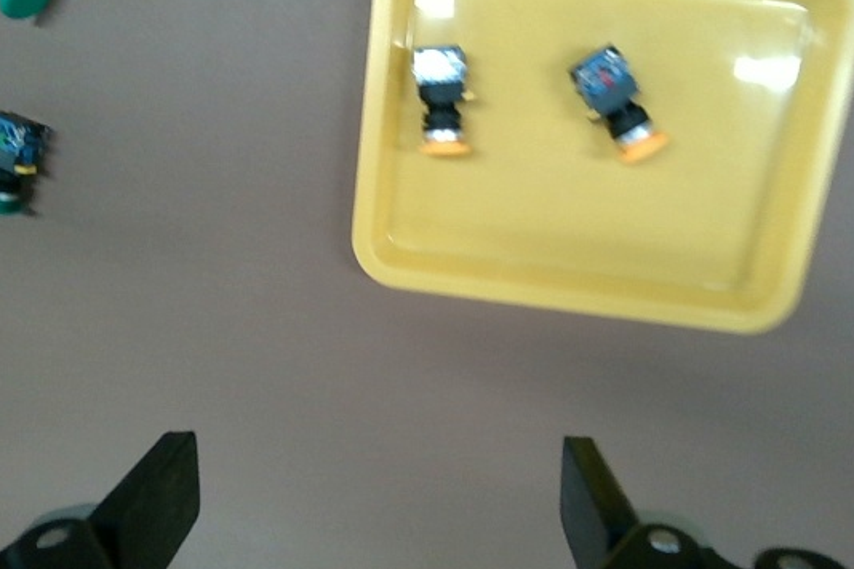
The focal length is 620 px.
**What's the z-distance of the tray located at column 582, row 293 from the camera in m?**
0.474

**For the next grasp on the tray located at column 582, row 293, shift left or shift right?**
right

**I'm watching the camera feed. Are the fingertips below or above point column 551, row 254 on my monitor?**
below

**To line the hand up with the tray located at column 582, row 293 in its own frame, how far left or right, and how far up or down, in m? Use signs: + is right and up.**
0.134, -0.029

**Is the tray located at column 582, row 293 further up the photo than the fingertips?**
yes

